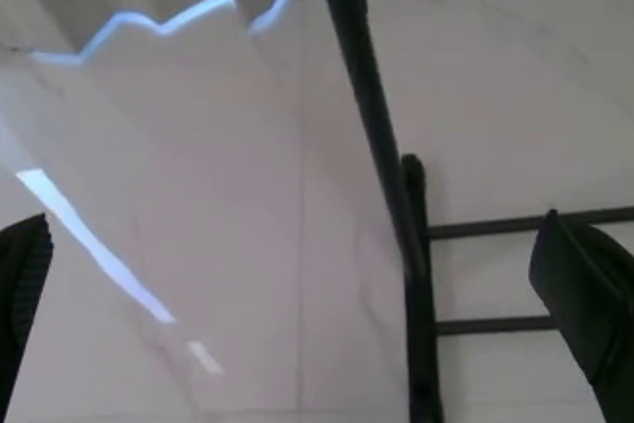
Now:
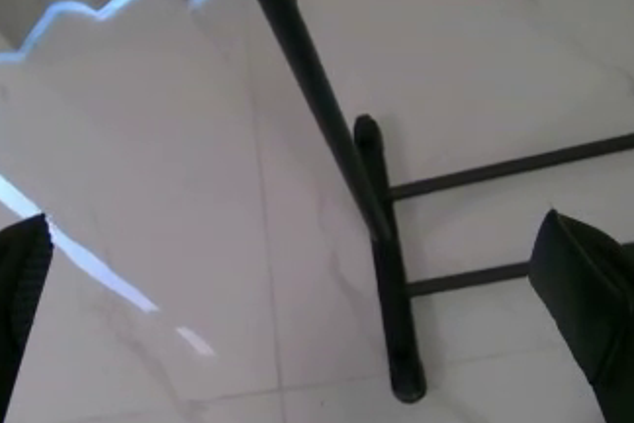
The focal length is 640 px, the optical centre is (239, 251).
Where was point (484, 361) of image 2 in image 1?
[504, 407]
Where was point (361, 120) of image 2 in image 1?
[407, 158]
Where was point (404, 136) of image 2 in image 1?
[446, 178]
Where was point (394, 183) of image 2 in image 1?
[432, 223]
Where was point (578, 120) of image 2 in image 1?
[621, 183]
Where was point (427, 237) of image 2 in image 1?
[460, 280]
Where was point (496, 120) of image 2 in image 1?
[539, 174]
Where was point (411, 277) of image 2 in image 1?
[440, 316]
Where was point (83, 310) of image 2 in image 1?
[113, 310]
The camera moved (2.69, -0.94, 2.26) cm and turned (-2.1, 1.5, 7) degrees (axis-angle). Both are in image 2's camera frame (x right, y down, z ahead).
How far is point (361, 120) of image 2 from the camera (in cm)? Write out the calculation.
Match in image 1: (407, 158)
Lens distortion: small
With the camera's turn undone = (407, 158) rotated by (2.1, -1.5, -7) degrees = (376, 116)
Disparity in x = 376 - 361 = 15 px
Pixels from centre = 376 - 239 = 137 px
Depth = (focal length × move right - pixels from centre × move ahead) / disparity = (640 × 2.69 - 137 × 2.26) / 15 = (1721.6 - 309.62) / 15 = 1411.98 / 15 = 94.1 cm
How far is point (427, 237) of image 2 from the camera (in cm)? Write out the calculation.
Match in image 1: (460, 280)
Lens distortion: small
With the camera's turn undone = (460, 280) rotated by (2.1, -1.5, -7) degrees = (442, 231)
Disparity in x = 442 - 427 = 15 px
Pixels from centre = 442 - 239 = 203 px
Depth = (focal length × move right - pixels from centre × move ahead) / disparity = (640 × 2.69 - 203 × 2.26) / 15 = (1721.6 - 458.78) / 15 = 1262.82 / 15 = 84.2 cm
